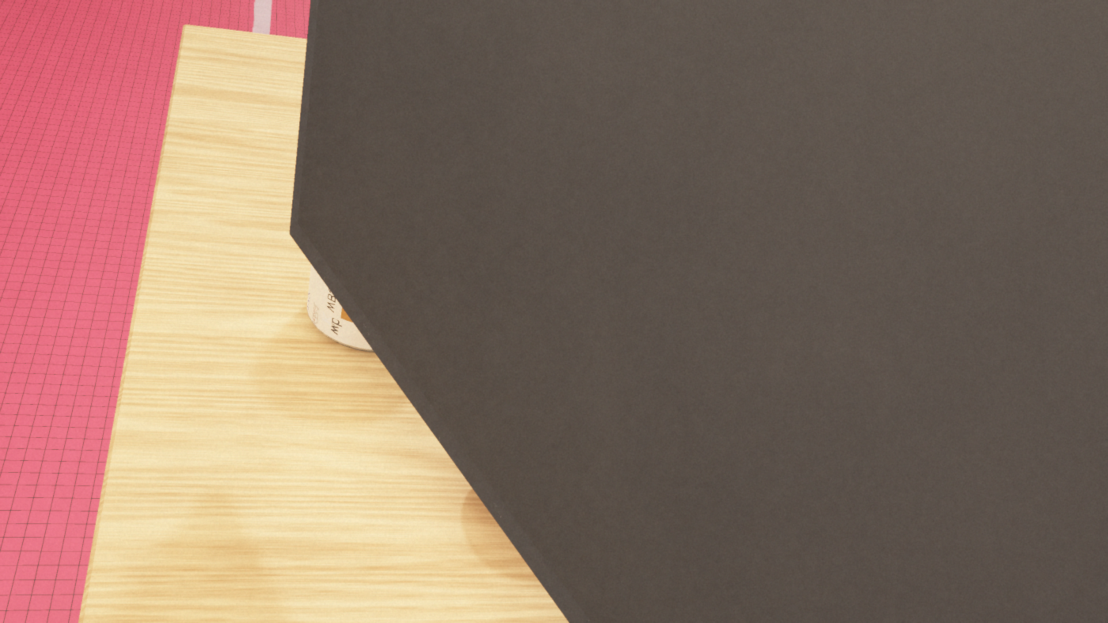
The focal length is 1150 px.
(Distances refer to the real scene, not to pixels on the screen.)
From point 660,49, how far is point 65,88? Between point 660,49 and point 65,88, the distance is 103.7 inches.
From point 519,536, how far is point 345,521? Between point 519,536 and point 345,521, the distance is 6.4 inches.
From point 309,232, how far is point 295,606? Between point 309,232 and point 295,606, the distance is 6.3 inches.
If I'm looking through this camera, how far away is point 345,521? Along the camera's viewing axis, point 345,521 is 20.6 inches out.
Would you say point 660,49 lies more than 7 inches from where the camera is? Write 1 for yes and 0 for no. 1
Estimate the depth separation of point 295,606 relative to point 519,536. Relative to the camera, point 295,606 is deeper than point 519,536 by 3.6 inches.
